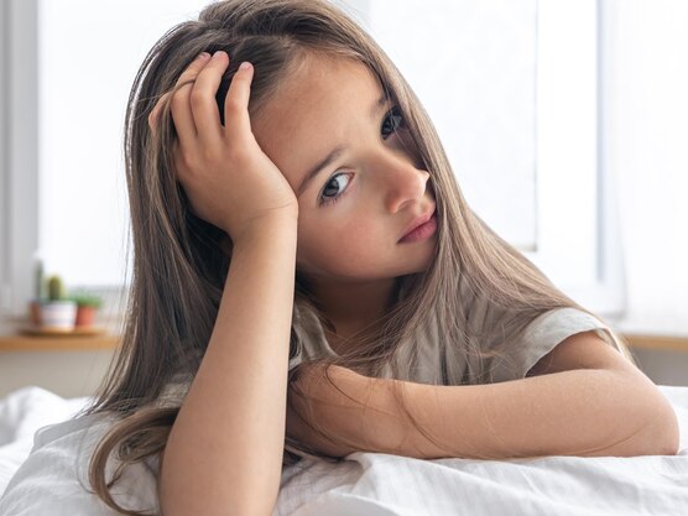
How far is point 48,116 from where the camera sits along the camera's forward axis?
2458 millimetres

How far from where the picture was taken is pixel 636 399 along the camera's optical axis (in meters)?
0.78

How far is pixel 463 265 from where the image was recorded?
3.32 ft

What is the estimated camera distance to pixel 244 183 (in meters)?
0.91

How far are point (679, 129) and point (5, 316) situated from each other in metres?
1.71

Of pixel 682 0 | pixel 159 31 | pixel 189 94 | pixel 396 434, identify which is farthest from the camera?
pixel 159 31

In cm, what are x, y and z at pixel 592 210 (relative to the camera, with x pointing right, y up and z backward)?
(70, 13, -268)

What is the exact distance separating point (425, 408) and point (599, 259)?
2038mm

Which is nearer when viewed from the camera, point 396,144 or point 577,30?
point 396,144

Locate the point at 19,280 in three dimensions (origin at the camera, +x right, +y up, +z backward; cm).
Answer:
(-83, -6, -244)

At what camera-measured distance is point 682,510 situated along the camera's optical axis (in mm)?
673

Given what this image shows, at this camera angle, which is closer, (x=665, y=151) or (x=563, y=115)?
(x=665, y=151)

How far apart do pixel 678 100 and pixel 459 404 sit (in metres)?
1.60

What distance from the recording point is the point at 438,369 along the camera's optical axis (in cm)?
104

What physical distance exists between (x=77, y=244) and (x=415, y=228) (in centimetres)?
171

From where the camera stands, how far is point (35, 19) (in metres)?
2.43

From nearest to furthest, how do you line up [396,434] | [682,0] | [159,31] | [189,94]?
[396,434]
[189,94]
[682,0]
[159,31]

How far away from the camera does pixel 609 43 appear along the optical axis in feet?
8.07

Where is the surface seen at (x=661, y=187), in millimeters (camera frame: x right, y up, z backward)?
(740, 164, -2224)

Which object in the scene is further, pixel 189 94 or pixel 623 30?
pixel 623 30

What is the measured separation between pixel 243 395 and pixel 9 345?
1.72 metres

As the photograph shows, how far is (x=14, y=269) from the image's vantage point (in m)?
2.43

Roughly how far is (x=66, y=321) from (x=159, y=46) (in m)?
1.43
